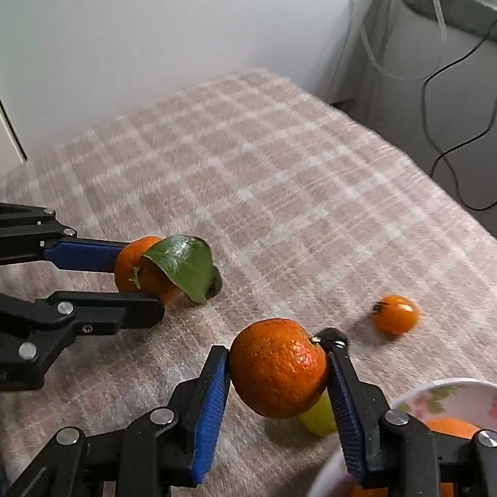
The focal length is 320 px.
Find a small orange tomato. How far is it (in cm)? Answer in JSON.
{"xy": [395, 311], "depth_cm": 18.7}
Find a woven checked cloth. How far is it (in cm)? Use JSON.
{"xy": [317, 220], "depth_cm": 24.3}
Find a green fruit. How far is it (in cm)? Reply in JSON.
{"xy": [317, 419], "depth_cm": 15.0}
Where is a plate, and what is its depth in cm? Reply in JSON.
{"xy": [493, 405], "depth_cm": 14.7}
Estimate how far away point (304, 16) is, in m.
0.376
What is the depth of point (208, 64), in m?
0.359
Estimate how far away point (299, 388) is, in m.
0.105
